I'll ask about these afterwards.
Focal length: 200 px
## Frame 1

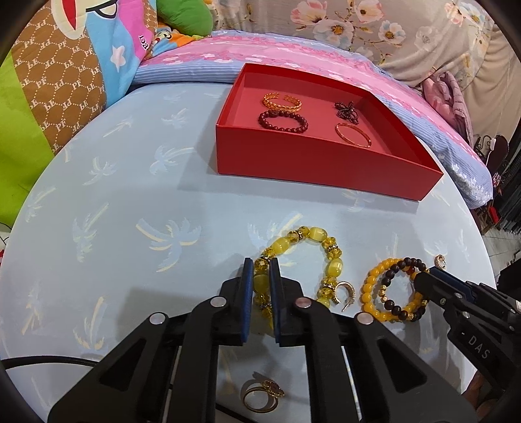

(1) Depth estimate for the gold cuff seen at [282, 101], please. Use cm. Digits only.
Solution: 28.8
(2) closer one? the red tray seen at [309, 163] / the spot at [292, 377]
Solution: spot at [292, 377]
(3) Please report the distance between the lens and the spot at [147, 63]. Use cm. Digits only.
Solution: 31.2
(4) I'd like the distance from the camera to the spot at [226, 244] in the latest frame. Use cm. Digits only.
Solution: 13.6
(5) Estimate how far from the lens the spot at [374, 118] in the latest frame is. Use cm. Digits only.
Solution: 28.5
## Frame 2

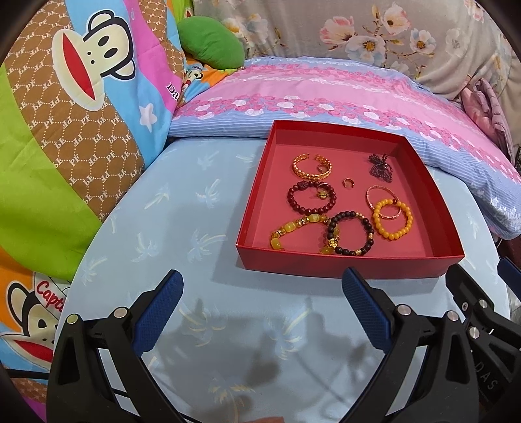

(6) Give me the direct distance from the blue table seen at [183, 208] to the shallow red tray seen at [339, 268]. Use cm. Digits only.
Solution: 21.3
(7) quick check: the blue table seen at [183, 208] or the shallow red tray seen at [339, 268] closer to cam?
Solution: shallow red tray
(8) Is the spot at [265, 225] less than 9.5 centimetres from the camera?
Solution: No
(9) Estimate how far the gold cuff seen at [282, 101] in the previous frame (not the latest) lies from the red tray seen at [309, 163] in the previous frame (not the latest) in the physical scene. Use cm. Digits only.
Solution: 19.0
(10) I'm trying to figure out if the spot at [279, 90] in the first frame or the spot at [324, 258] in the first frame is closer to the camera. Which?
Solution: spot at [324, 258] in the first frame
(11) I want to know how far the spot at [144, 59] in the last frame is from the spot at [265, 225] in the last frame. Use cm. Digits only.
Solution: 44.6
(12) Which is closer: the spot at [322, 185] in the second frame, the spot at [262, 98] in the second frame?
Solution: spot at [322, 185] in the second frame
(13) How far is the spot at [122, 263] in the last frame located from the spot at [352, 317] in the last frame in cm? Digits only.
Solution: 27.6
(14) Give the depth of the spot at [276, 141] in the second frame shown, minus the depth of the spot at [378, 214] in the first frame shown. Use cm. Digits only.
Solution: 16.9
